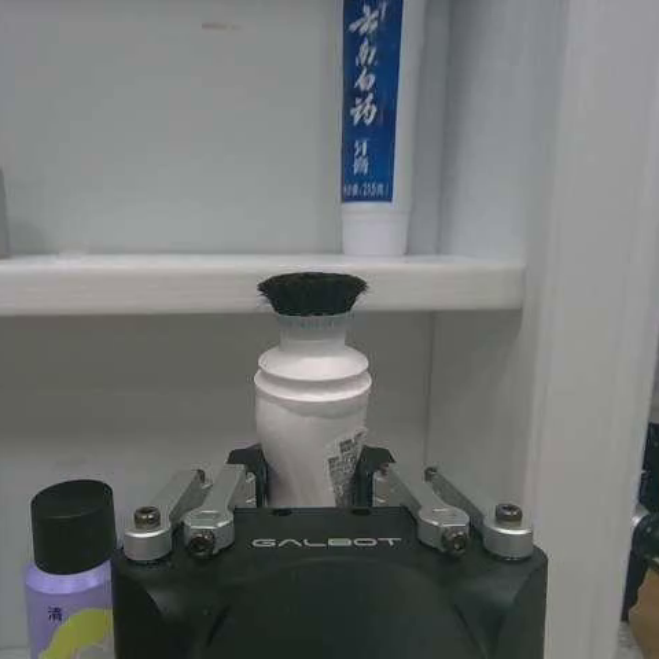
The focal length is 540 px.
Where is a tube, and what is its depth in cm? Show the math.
Position in the image: (383, 30)
Endpoints: (342, 126), (414, 128)
Size in the image = sqrt((414 - 342)^2 + (128 - 126)^2) = 72 px
Actual size: about 3.4 cm
Distance = focal length * actual size / size in the image = 540 * 3.4 / 72 = 25.5 cm
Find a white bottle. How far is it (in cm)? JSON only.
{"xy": [313, 380], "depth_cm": 16.3}
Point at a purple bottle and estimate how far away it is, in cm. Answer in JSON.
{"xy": [73, 514], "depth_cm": 22.1}
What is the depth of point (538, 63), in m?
0.190
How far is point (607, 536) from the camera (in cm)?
20.6
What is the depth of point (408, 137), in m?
0.249
